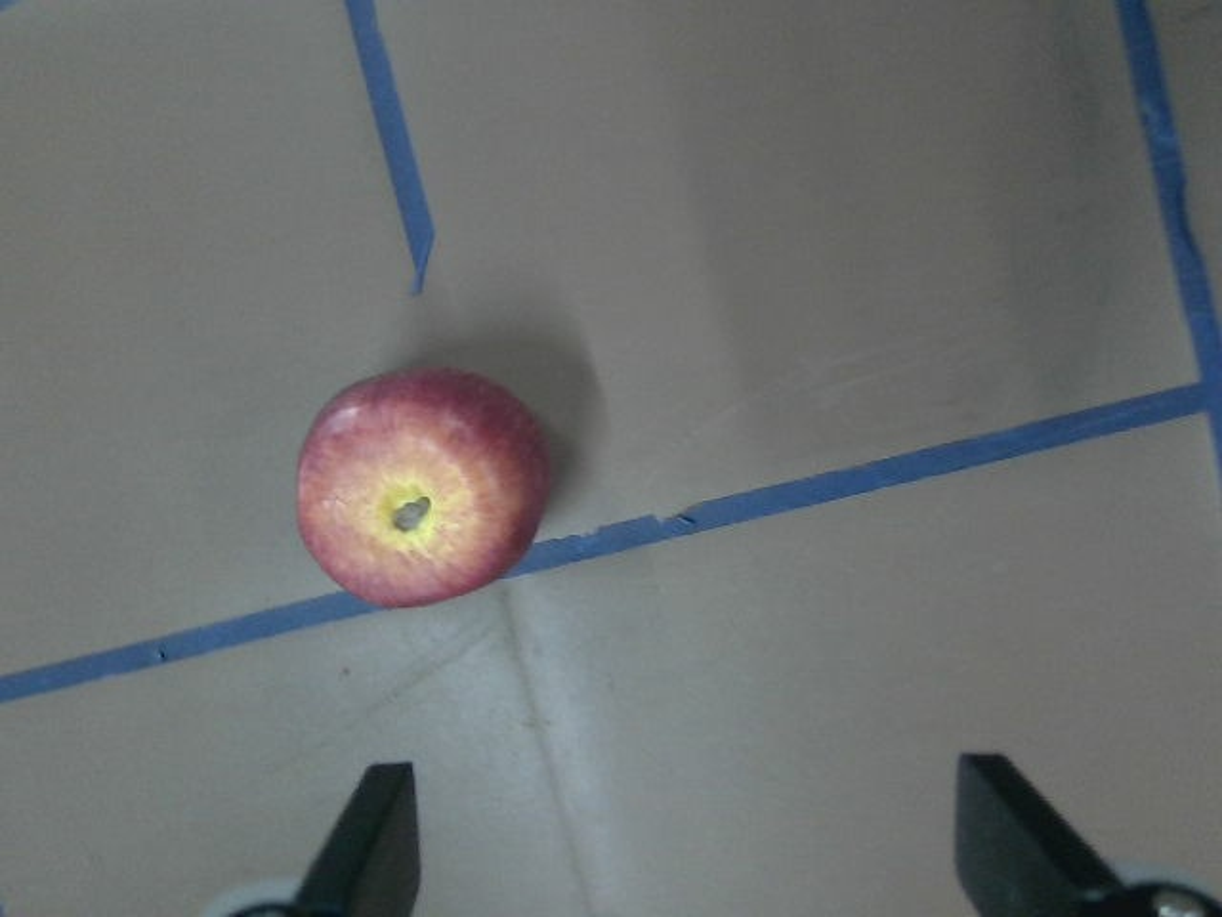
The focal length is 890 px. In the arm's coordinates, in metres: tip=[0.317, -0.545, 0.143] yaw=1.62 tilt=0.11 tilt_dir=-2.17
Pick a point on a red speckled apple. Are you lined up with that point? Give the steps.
Red speckled apple: pixel (422, 467)
Going straight down, the gripper lands at: (687, 602)
Offset right in the image ≈ -0.072 m
Offset up in the image ≈ 0.053 m
Image right, in the arm's axes = (cos(yaw), sin(yaw)) = (cos(1.62), sin(1.62)) = (-0.049, 0.999)
Image up, in the arm's axes = (-sin(yaw), cos(yaw)) = (-0.999, -0.049)
Move = offset right · image right + offset up · image up = -0.072 · (-0.049, 0.999) + 0.053 · (-0.999, -0.049) = (-0.049, -0.075) m
New position = tip + move = (0.317, -0.545) + (-0.049, -0.075) = (0.268, -0.620) m
Length of the move = √((-0.049)² + (-0.075)²) = 0.090 m
Lined up (within 0.02 m)? 0.090 ≥ 0.02, so no
